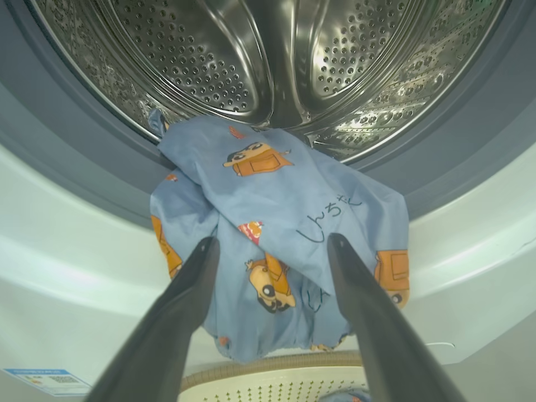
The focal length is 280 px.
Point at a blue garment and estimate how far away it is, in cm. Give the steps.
Location: (281, 201)
Edges: (157, 236), (408, 231)
Apparent size = √((408 − 157)² + (236 − 231)²) = 251 px
Real size ≈ 14.9 cm
Depth = focal length × real size ÷ apparent size = 280 × 14.9 ÷ 251 = 16.6 cm
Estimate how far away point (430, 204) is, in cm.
17.5
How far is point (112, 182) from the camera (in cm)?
16.2
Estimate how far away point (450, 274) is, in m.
0.217
